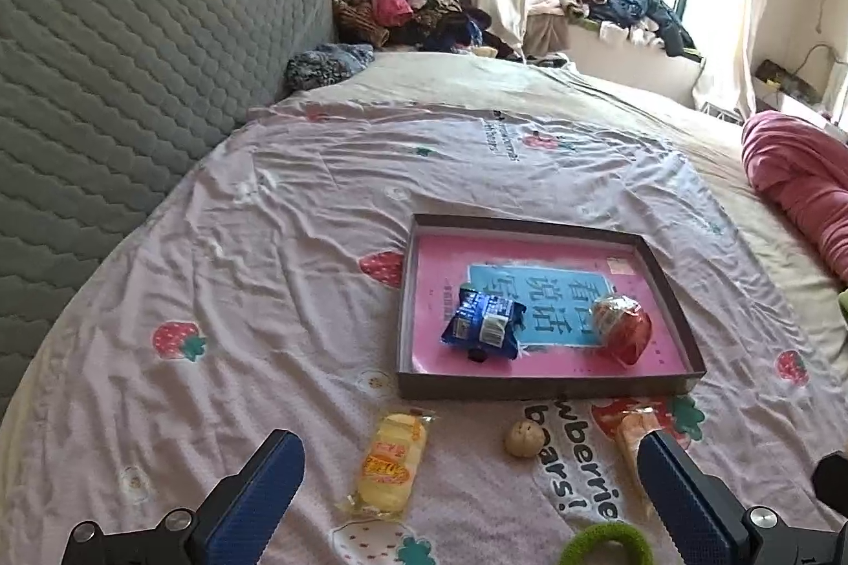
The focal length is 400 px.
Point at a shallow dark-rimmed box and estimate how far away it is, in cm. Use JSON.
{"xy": [449, 249], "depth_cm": 47.3}
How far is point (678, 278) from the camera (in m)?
0.500
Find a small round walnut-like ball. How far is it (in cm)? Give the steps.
Position in the image: (525, 439)
Opposite edges: (504, 438), (544, 438)
Size in the image = 544 − 504 = 40 px
Real size ≈ 3.2 cm
Depth = focal length × real size ÷ size in the image = 400 × 3.2 ÷ 40 = 32.0 cm
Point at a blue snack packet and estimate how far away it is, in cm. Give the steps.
Position in the image: (486, 322)
Opposite edges: (475, 358), (494, 295)
Size in the image = √((494 − 475)² + (358 − 295)²) = 66 px
Real size ≈ 6.5 cm
Depth = focal length × real size ÷ size in the image = 400 × 6.5 ÷ 66 = 39.4 cm
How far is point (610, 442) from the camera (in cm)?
33.0
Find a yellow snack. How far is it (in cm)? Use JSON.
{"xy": [385, 479], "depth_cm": 26.0}
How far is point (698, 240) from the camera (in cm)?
57.1
